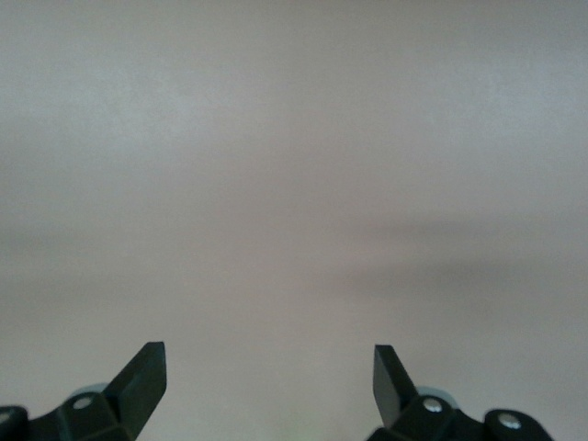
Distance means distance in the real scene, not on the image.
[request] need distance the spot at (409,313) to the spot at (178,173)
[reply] Somewhere around 0.438 meters.
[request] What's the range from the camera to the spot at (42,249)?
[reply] About 0.575 meters from the camera.
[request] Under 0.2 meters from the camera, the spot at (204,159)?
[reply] No
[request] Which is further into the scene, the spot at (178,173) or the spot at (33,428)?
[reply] The spot at (178,173) is further.
